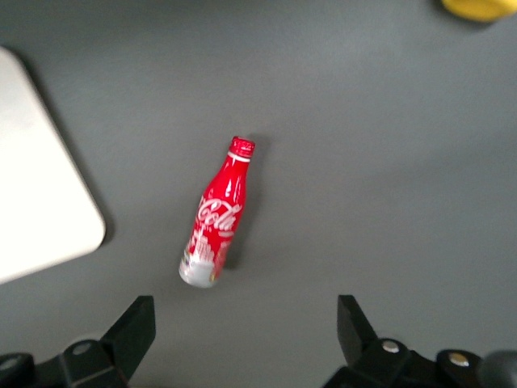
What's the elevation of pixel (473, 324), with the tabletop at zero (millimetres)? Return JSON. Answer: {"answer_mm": 0}
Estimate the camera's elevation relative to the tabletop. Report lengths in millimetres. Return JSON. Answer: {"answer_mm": 387}
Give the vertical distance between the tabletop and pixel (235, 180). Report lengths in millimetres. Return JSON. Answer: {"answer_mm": 43}
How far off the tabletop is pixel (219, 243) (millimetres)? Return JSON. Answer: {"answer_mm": 51}
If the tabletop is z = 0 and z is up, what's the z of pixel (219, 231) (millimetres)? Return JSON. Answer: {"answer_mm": 53}
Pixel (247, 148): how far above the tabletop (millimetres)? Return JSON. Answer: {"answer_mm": 37}
